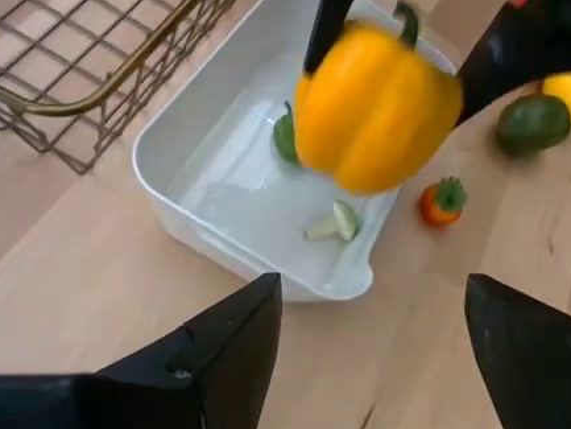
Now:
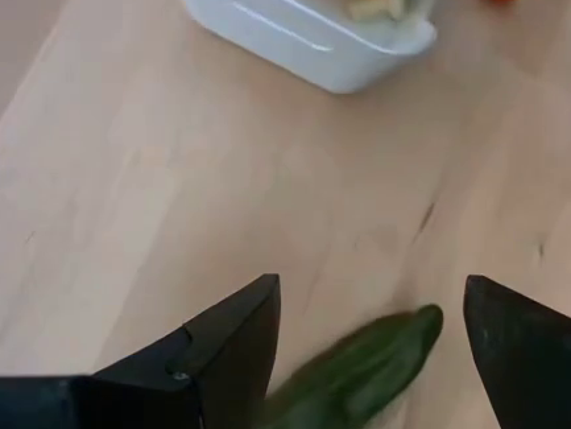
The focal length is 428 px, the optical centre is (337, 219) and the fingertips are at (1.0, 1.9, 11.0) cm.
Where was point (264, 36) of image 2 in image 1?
[227, 258]
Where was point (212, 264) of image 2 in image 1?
out of view
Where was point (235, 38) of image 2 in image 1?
[201, 251]
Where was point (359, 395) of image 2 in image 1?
out of view
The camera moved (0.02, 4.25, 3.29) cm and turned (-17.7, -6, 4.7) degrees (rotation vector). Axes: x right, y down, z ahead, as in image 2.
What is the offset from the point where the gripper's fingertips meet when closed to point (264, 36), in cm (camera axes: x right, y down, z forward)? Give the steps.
In image 1: (227, 258)
Lens distortion: small
Corrected for the turn = (227, 258) rotated by (17.7, 6, -4.7) degrees = (271, 132)
Shift in y = 132 - 36 = 96 px
Pixels from centre = 132 - 219 = -87 px
Depth = (focal length · move down - pixels from centre · move ahead) / shift = (428 · 4.25 - (-87) · 3.29) / 96 = (1819 - (-286.23)) / 96 = 2105.23 / 96 = 21.9 cm
Right of the camera = (x - centre x) · depth / focal length = (264 - 337) · 21.9 / 428 = -3.7 cm
Down from the camera = (y - centre y) · depth / focal length = (36 - 219) · 21.9 / 428 = -9.4 cm
From the fingertips = (right, down, depth) - fingertips = (-3.7, -9.4, 21.9) - (1.0, 1.9, 11.0) = (-4.7, -11.3, 10.9) cm
Is that point where the fingertips would close? no
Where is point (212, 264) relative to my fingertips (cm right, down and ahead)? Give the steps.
In image 1: out of view, so can't triangulate
Depth ≈ 24.2 cm
Right of the camera = (x - centre x) · depth / focal length = (212 - 337) · 24.2 / 428 = -7.1 cm
Down from the camera = (y - centre y) · depth / focal length = (264 - 219) · 24.2 / 428 = 2.5 cm
From the fingertips = (right, down, depth) - fingertips = (-7.1, 2.5, 24.2) - (1.0, 1.9, 11.0) = (-8.1, 0.6, 13.2) cm
Is that point where the fingertips would close? no
